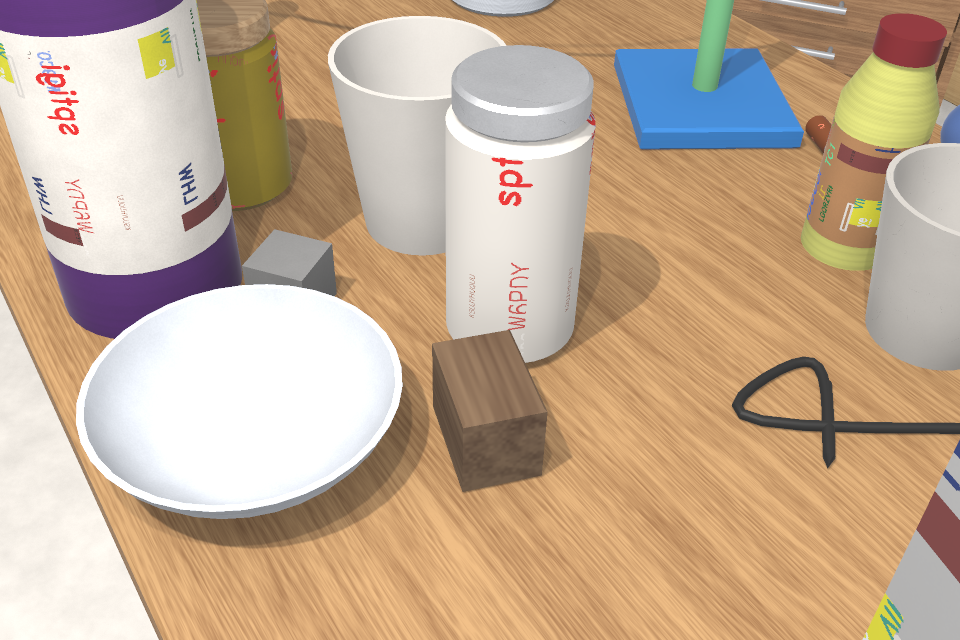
- What's the camera depth reading for the bottle at (872,137), in mm?
- ~491 mm
- Relative to the cup at (400,125), how far back does the spot at (946,53) sit, in mm?
- ~1266 mm
- Work out how far the bowl at (239,400) is from the camera's viewpoint. Report lengths in mm.
- ~454 mm
- I want to know how far the cup at (400,125) is from the spot at (680,103). Report lengths in mm.
- ~235 mm
- which is nearer, the spot at (269,510) or the spot at (814,152)
- the spot at (269,510)
